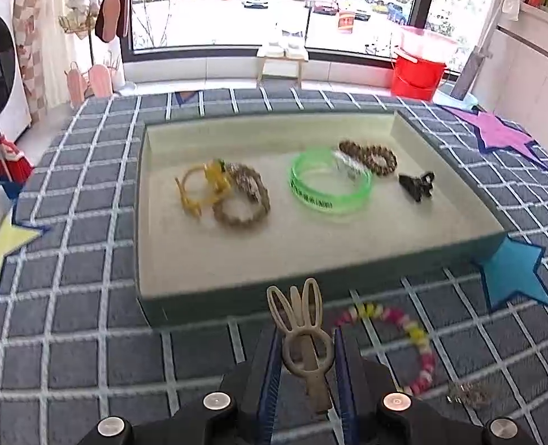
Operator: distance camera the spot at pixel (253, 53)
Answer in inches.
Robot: 72.9
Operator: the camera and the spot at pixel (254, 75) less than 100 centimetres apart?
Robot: no
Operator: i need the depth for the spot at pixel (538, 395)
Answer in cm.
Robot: 17.0
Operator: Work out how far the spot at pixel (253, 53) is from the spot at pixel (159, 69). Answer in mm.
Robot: 557
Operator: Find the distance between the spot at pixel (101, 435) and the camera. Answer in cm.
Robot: 5.8
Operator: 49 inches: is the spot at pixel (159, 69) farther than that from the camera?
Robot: yes
